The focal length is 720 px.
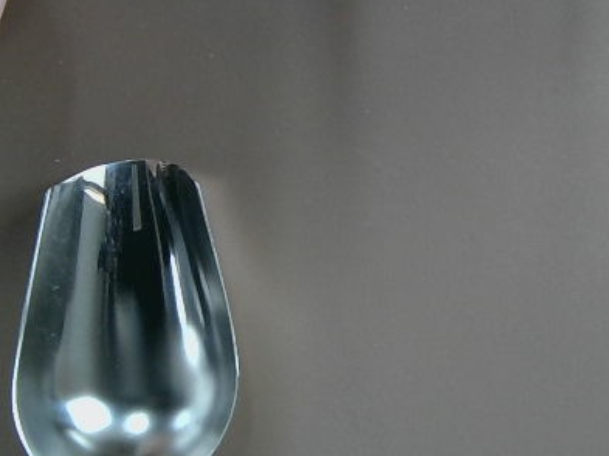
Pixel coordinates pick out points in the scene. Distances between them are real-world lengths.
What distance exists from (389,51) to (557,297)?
14.5 cm

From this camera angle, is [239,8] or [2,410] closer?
[239,8]

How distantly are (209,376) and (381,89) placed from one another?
0.155 meters

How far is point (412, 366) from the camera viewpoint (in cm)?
35.2

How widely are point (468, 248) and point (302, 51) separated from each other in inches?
4.93

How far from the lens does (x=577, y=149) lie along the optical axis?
0.338m

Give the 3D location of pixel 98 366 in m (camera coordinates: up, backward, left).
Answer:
(-0.061, -0.333, 0.091)

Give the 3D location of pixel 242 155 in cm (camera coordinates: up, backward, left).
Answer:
(3.5, -35.0, 3.0)

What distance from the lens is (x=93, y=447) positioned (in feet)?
1.089

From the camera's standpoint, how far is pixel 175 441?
0.333m

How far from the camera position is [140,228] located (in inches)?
13.35

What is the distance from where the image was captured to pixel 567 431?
350 mm

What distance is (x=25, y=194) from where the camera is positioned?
359 mm

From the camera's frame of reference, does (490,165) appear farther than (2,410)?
No

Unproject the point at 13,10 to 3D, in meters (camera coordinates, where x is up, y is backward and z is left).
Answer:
(0.105, -0.352, 0.139)

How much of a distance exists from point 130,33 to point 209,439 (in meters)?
0.192

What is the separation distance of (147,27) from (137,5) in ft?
0.038

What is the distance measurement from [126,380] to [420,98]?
0.188 metres

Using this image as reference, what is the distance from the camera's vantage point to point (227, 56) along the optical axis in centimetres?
34.7

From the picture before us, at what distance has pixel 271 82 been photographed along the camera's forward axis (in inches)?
13.62
